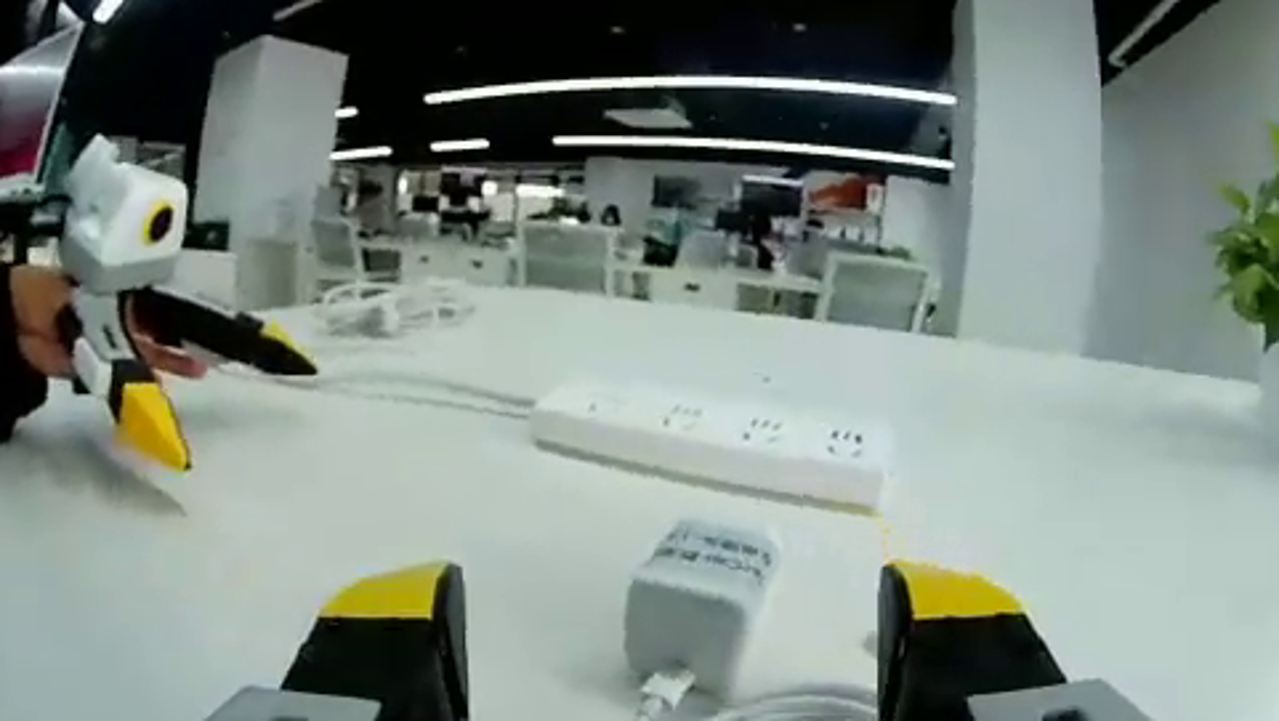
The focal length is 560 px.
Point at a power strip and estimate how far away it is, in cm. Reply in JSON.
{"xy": [708, 442], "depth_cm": 29.7}
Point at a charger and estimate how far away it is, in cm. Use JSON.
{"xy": [703, 599], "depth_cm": 13.7}
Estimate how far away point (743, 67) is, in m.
4.37
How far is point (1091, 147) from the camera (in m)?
2.52
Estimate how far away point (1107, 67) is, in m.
2.69
